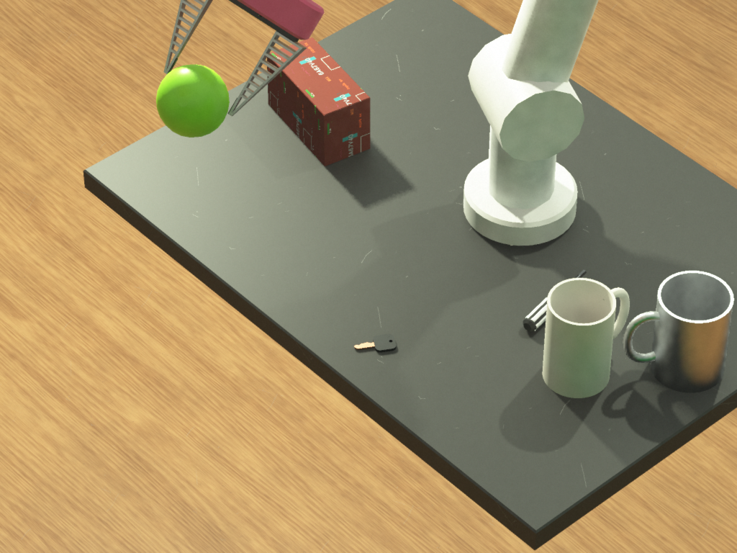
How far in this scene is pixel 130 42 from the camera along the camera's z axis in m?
4.74

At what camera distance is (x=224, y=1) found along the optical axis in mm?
4833

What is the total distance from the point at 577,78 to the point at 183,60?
0.69 m

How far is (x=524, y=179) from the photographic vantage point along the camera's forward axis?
297.3 centimetres

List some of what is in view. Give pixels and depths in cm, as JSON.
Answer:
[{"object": "box", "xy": [321, 104], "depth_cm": 307.0}]

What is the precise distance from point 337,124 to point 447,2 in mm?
338

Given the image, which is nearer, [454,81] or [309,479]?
[454,81]

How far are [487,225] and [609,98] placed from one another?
167.6cm

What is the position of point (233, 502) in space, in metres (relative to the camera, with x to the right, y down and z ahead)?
(-0.199, 0.333, 3.947)

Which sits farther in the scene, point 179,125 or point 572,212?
point 572,212

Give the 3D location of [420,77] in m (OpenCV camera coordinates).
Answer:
(0.063, -0.240, 3.230)

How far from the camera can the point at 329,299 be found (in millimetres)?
2945

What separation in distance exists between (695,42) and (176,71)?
213.0 cm

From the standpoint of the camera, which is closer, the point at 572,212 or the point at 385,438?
the point at 572,212

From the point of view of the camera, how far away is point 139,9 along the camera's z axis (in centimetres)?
481.4

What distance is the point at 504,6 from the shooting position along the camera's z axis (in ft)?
15.82

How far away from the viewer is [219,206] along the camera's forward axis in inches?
120.39

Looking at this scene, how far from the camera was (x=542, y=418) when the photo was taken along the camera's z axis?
9.232 feet
